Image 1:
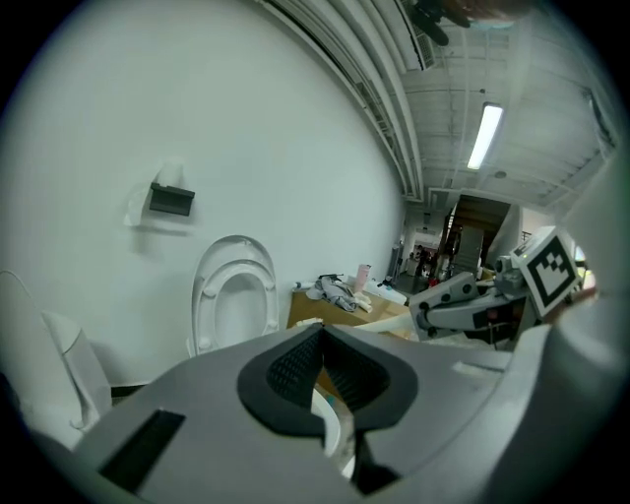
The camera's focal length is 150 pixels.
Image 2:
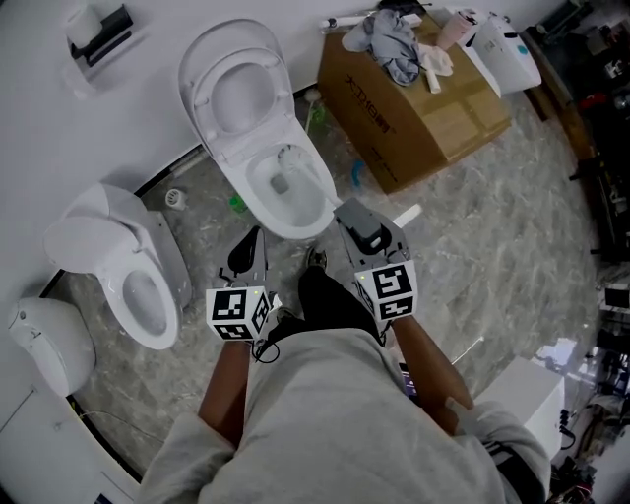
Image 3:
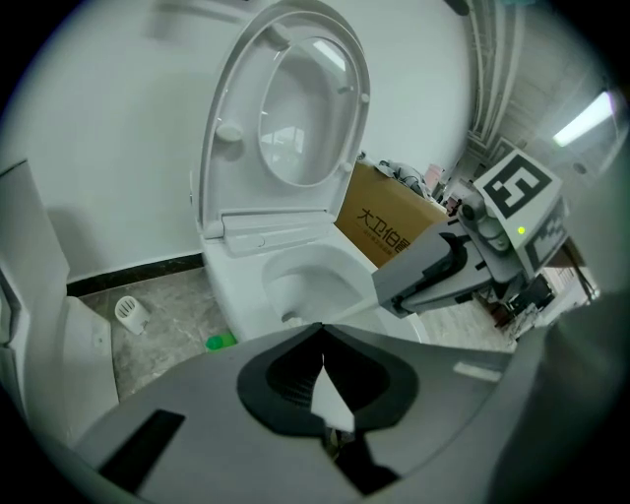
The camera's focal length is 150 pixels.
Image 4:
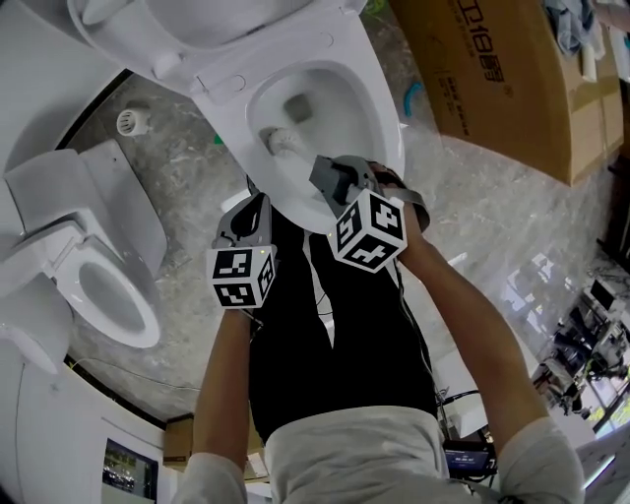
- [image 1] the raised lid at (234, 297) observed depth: 0.55m
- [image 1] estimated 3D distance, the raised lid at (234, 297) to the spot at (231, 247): 0.20m
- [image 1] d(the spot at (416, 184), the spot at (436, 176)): 0.47m
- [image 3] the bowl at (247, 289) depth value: 0.21m
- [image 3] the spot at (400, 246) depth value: 0.65m
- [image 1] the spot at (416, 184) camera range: 2.67m
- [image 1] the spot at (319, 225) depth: 1.17m
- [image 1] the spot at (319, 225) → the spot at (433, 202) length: 4.11m
